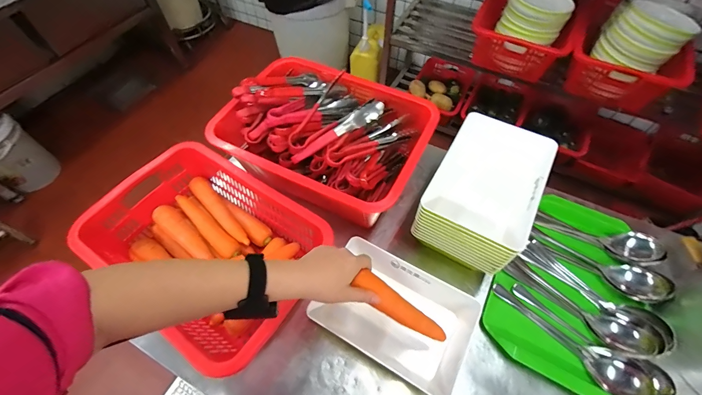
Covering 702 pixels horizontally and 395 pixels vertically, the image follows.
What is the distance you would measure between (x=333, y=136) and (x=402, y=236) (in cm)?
29.1

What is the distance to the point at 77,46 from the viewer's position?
168.8cm

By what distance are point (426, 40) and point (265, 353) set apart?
1886mm

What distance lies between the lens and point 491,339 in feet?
2.008

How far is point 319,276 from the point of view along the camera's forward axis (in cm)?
41.8

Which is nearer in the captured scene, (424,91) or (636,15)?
(636,15)

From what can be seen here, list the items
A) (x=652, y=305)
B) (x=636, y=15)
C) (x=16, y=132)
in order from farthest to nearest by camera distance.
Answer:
(x=16, y=132) → (x=636, y=15) → (x=652, y=305)

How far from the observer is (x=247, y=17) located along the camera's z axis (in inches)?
96.87

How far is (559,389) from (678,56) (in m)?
1.261

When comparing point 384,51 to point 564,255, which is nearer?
point 564,255

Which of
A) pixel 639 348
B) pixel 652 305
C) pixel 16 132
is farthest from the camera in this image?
pixel 16 132

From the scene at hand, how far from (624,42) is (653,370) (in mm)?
1161

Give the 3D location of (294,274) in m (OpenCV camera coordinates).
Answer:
(-0.074, 0.100, 0.401)

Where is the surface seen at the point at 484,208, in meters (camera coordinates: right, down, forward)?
(0.274, 0.023, 0.633)

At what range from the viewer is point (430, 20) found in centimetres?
179.9

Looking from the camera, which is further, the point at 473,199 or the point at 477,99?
the point at 477,99

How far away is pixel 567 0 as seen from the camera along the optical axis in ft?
3.772

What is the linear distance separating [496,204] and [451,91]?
121.7 cm

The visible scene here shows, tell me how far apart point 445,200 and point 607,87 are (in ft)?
3.548

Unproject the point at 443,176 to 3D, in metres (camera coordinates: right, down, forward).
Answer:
(0.201, -0.047, 0.670)

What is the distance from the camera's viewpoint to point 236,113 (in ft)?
2.370

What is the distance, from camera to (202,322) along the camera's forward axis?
61.5 cm

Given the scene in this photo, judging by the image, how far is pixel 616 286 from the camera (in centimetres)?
65.7
